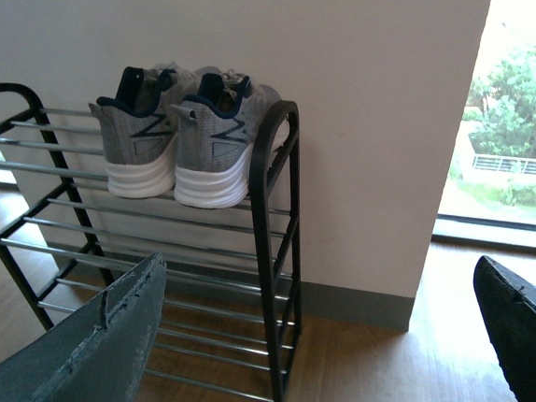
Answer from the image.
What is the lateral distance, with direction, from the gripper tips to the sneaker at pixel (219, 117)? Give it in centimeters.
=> The left/right displacement of the sneaker at pixel (219, 117) relative to the tool tip is 7.9 cm left.
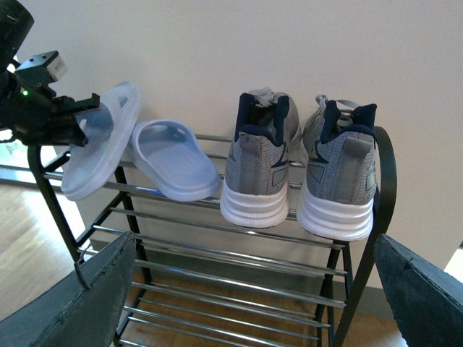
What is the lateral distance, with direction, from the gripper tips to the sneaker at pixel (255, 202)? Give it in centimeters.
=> The left/right displacement of the sneaker at pixel (255, 202) relative to the tool tip is 1.7 cm right.
